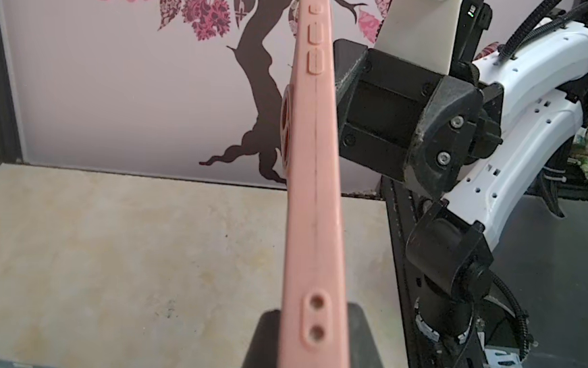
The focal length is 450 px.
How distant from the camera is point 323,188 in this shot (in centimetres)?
9.3

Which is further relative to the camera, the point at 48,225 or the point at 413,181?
the point at 48,225

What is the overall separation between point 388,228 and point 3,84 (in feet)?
2.486

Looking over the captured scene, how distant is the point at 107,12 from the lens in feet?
2.592

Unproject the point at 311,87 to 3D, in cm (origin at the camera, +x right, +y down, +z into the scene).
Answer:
(0.5, -2.4, 11.5)

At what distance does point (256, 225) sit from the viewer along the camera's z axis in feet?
2.498

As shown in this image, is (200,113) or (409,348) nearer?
(409,348)

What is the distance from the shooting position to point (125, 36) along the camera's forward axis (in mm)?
808

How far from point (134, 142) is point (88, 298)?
35.5 cm

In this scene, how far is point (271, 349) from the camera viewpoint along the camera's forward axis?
8.6 cm

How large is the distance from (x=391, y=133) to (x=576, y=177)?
0.808 meters

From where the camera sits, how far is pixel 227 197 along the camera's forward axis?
0.820 m

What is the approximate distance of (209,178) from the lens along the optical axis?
0.937 m

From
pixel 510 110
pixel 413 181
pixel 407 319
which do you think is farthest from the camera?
pixel 407 319

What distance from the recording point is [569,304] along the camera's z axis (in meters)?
0.655

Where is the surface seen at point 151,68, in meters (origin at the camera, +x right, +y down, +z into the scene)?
(-0.268, -0.207, 0.834)

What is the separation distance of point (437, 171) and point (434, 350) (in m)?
0.370

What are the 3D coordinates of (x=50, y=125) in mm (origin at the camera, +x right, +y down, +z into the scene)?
(-485, -116, 910)

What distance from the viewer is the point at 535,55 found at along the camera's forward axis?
1.485 feet

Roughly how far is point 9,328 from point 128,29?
0.471 metres

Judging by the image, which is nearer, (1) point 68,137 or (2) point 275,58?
(2) point 275,58

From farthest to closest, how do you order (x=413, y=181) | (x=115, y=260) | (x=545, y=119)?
(x=115, y=260) > (x=545, y=119) > (x=413, y=181)

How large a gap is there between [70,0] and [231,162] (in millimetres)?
410
